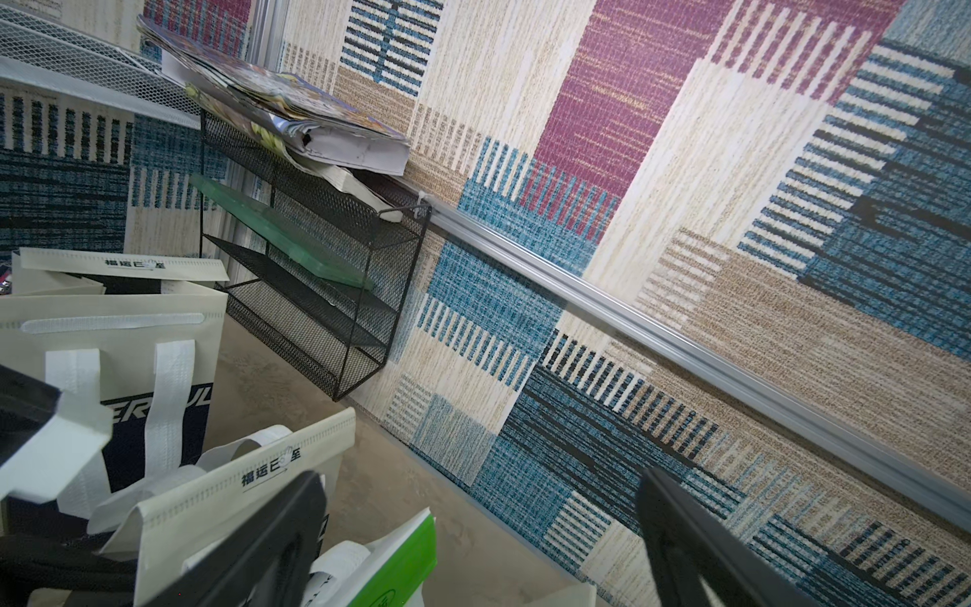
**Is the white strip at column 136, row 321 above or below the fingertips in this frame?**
above

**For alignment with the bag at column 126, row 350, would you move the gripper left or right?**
left

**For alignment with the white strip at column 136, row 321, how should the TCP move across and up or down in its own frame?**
left by 26.5 cm; down by 4.2 cm

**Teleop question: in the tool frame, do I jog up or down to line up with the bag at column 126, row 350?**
down

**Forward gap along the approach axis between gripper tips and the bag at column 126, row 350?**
15.5 cm

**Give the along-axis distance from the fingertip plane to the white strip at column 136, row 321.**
16.2 cm

